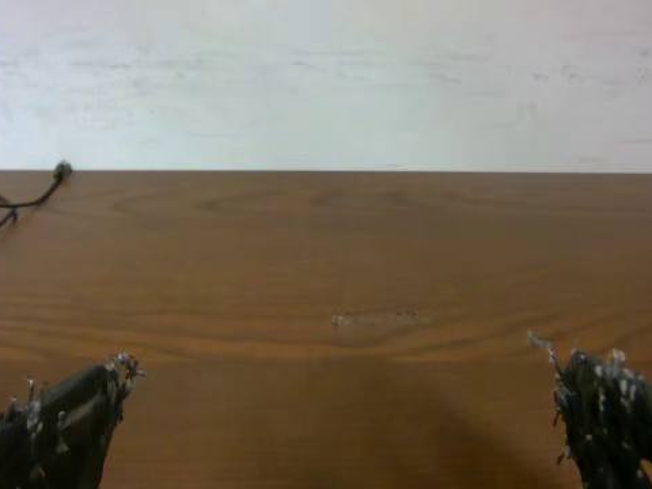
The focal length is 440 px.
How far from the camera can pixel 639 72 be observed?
548 mm

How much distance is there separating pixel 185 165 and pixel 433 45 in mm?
360

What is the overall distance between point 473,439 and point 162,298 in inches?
10.51

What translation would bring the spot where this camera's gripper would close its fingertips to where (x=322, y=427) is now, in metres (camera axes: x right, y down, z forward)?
(-0.002, 0.080, 0.181)

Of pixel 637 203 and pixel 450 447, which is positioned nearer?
pixel 450 447

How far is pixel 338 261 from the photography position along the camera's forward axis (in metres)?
0.428

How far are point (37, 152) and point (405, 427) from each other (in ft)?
1.972

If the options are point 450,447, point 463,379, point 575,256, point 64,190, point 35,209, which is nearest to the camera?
point 450,447

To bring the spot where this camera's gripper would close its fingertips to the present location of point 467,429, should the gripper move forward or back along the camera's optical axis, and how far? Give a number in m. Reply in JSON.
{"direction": "forward", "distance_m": 0.179}

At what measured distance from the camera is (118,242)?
454 millimetres

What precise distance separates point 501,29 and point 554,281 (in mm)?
314

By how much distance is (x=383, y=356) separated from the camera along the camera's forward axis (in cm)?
32.5

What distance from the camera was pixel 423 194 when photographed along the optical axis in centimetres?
55.1

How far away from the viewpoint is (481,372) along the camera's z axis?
312 millimetres

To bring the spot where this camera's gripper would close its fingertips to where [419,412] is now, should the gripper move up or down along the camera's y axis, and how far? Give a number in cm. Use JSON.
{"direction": "down", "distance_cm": 7.4}

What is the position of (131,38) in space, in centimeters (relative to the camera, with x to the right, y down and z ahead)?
(-23.4, -24.7, 52.5)

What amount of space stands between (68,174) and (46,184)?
3.3 cm

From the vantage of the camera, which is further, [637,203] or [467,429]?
[637,203]

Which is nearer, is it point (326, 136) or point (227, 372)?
point (227, 372)

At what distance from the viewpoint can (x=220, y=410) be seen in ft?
0.934

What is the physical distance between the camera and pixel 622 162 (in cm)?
60.8

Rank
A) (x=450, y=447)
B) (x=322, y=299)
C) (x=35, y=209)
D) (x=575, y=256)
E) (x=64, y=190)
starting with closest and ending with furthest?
(x=450, y=447) < (x=322, y=299) < (x=575, y=256) < (x=35, y=209) < (x=64, y=190)

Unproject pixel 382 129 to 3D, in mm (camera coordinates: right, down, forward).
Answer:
(75, -152, 583)

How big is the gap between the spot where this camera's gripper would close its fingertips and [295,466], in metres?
0.185

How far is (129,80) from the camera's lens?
0.551m

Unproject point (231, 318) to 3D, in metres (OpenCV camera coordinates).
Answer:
(-0.077, 0.060, 0.359)

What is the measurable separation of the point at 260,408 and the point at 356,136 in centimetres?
40.1
